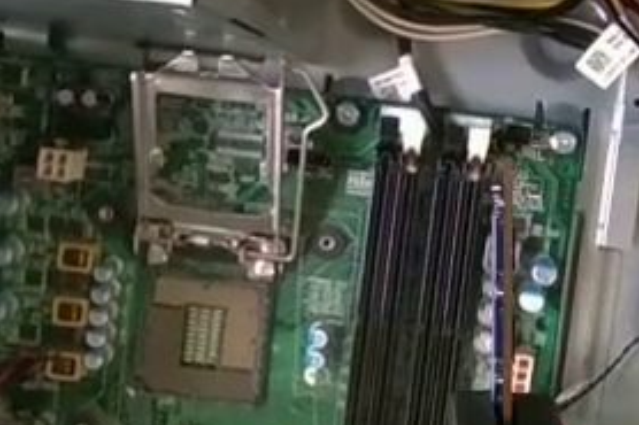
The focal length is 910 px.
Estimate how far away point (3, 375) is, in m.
0.30
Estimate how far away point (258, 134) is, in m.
0.30
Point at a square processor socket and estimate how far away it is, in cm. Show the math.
Position in the image: (205, 348)
Edges: (146, 332), (267, 344)
Span in pixels = sqrt((267 - 146)**2 + (344 - 332)**2) = 122 px
Physical span ~ 4.0 cm
Distance from the camera = focal length * physical span / span in pixels = 910 * 4.0 / 122 = 29.8 cm
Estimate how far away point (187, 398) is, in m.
0.30
